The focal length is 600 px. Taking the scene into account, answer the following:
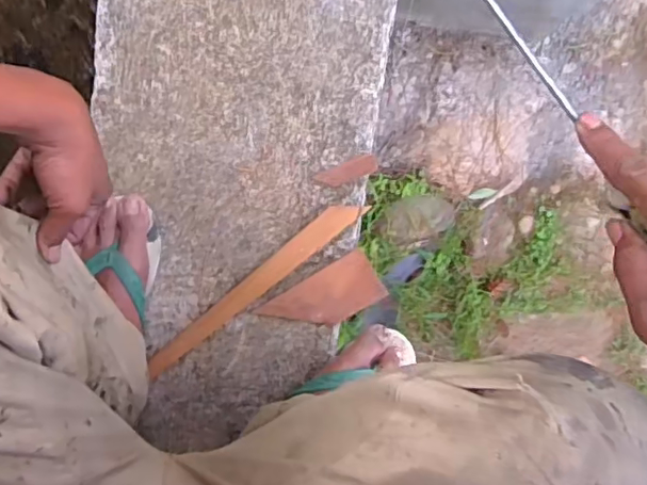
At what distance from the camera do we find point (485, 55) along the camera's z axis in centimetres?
120.5

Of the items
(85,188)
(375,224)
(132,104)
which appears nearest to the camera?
(85,188)

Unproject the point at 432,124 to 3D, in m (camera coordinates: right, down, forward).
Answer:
(0.221, -0.245, 1.239)

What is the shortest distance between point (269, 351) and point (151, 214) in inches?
7.78

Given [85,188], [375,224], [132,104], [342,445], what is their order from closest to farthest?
[342,445] < [85,188] < [132,104] < [375,224]

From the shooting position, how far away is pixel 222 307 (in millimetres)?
650

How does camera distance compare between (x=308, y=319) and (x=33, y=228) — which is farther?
(x=308, y=319)

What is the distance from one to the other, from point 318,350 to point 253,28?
350 millimetres

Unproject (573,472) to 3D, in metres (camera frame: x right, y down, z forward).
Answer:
(0.112, 0.103, 0.275)

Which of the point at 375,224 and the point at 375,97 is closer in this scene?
the point at 375,97

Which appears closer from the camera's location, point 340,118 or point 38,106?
point 38,106

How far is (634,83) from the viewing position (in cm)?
126.4

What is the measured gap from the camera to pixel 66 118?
0.407m

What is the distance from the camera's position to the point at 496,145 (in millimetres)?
1248

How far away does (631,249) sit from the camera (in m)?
0.335

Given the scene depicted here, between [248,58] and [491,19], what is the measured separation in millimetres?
737

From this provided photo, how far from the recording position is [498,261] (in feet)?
4.269

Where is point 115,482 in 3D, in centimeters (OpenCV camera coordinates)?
(-14.5, 16.6, 40.5)

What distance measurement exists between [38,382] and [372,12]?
0.464 meters

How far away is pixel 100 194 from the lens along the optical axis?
473mm

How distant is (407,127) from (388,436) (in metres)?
0.959

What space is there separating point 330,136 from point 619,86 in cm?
90.2

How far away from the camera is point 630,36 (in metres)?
1.236
